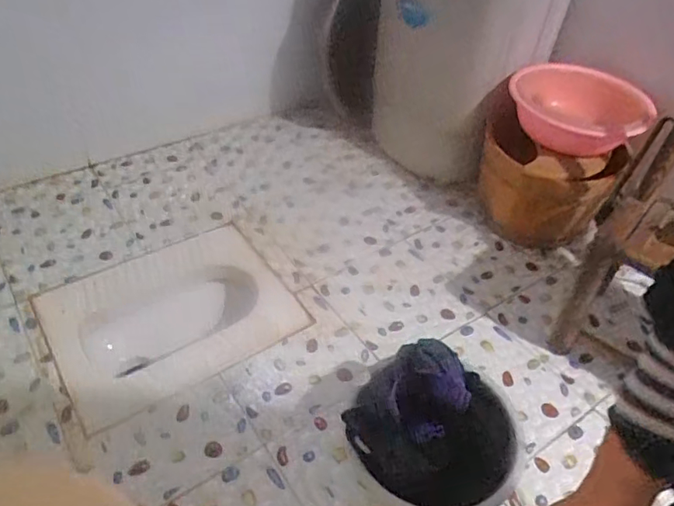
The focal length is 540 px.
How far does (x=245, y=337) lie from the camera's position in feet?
4.041

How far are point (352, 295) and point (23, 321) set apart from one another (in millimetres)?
763

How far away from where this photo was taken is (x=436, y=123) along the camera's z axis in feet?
5.028

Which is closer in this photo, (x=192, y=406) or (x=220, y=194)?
(x=192, y=406)

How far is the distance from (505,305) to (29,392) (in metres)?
1.097

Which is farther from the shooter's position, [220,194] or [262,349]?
[220,194]

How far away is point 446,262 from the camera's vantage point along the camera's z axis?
143.9 centimetres

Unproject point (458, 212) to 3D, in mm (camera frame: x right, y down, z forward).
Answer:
(371, -125, 1651)

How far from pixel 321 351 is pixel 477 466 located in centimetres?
44.2

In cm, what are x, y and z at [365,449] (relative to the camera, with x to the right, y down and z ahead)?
(4.8, 33.0, 90.7)

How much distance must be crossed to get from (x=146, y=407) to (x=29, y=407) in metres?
0.228

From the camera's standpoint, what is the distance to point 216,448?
1035 mm

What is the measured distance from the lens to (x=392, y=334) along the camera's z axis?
4.144 ft

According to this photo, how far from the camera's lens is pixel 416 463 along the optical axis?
0.908m

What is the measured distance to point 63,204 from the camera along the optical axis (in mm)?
1525

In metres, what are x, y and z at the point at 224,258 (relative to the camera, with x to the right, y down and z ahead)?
(-0.287, 0.013, 1.382)

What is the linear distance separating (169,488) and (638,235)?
1012 millimetres

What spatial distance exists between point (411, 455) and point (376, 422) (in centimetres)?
7.7

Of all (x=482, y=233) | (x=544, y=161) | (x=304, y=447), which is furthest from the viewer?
(x=482, y=233)

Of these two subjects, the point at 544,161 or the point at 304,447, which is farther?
the point at 544,161

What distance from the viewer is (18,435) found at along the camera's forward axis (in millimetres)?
1029

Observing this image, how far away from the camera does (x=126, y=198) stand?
1.571 metres

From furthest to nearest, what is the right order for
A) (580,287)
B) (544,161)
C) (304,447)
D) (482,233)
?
(482,233)
(544,161)
(580,287)
(304,447)
